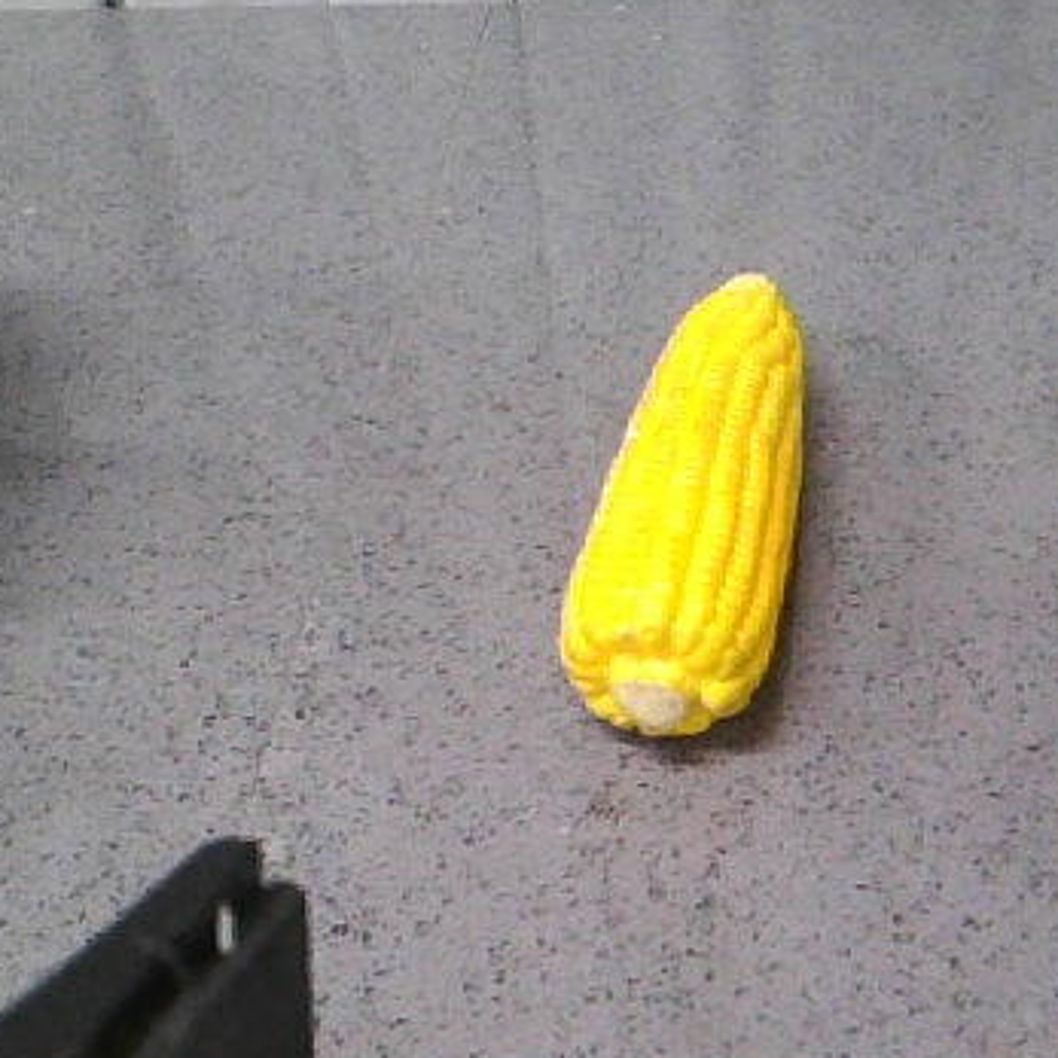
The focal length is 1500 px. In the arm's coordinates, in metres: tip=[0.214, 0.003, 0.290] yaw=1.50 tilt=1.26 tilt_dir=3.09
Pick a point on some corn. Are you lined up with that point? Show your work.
Corn: at (684, 556)
Spot straight below the gripper: below the picture
Error right in the picture ≈ -0.006 m
Error up in the picture ≈ 0.200 m
Picture right, in the arm's axes = (cos(yaw), sin(yaw)) = (cos(1.50), sin(1.50)) = (0.071, 0.997)
Picture up, in the arm's axes = (-sin(yaw), cos(yaw)) = (-0.997, 0.071)
Move = error right * picture right + error up * picture up = -0.006 * (0.071, 0.997) + 0.200 * (-0.997, 0.071) = (-0.200, 0.008) m
New position = tip + move = (0.214, 0.003) + (-0.200, 0.008) = (0.014, 0.011) m
Length of the move = sqrt((-0.200)^2 + 0.008^2) = 0.200 m
Lined up (within 0.02 m)? 0.200 >= 0.02, so no
